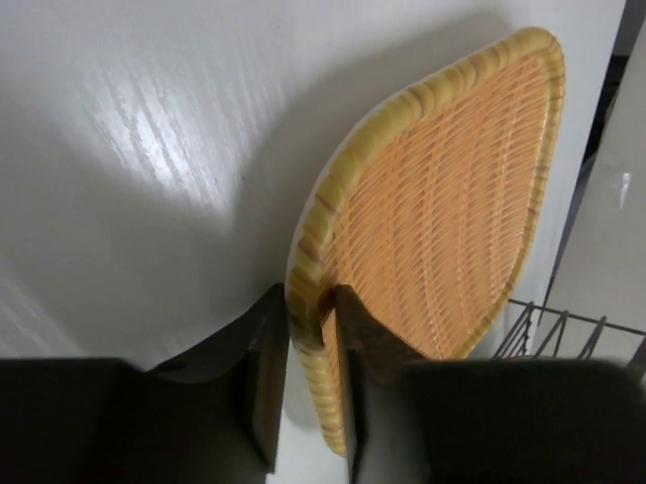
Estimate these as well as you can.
[INFO] depth at the orange rounded-square plate at 435,222 (cm): 19
[INFO] depth at the spot at pixel 496,277 (cm): 27
[INFO] depth at the spot at pixel 261,194 (cm): 12
[INFO] depth at the spot at pixel 449,221 (cm): 20
